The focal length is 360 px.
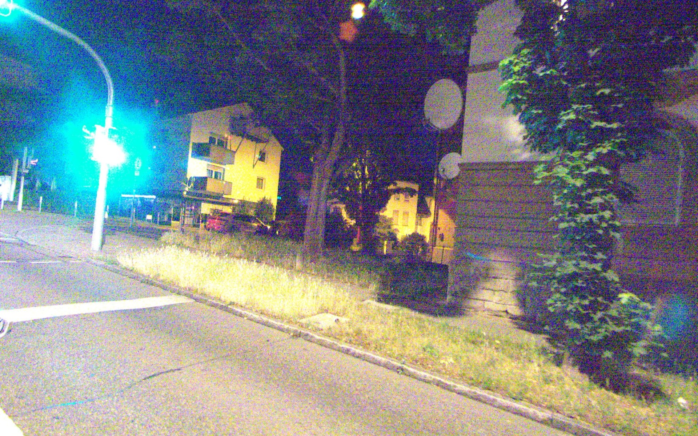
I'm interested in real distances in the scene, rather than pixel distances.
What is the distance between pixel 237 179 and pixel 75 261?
87.3ft

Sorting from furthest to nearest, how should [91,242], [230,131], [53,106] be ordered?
1. [230,131]
2. [53,106]
3. [91,242]

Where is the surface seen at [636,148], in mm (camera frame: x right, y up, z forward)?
(3026, 805, 3801)

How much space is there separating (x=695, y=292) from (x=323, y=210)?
30.7 ft

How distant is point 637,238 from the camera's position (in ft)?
19.8

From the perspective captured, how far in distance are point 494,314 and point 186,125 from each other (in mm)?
29747

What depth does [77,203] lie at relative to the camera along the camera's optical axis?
20.1m

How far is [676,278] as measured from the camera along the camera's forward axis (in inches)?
226

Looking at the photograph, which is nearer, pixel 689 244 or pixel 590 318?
pixel 590 318

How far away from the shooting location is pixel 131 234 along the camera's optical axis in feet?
46.0

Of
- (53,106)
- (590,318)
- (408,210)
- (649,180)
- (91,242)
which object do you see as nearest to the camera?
(590,318)

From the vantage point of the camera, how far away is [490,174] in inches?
285

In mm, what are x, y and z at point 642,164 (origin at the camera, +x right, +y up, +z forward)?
(3513, 738, 4321)

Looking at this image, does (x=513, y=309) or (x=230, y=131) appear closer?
(x=513, y=309)

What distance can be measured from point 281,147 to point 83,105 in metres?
17.8

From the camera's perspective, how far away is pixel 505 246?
709 cm

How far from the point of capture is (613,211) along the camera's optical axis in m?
3.88

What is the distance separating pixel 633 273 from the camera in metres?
6.02

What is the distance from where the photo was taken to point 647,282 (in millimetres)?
5884

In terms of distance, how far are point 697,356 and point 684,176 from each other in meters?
2.72

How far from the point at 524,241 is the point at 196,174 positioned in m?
28.7

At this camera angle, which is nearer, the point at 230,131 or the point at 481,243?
the point at 481,243

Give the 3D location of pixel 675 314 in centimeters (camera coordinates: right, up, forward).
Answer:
(513, -132, 566)
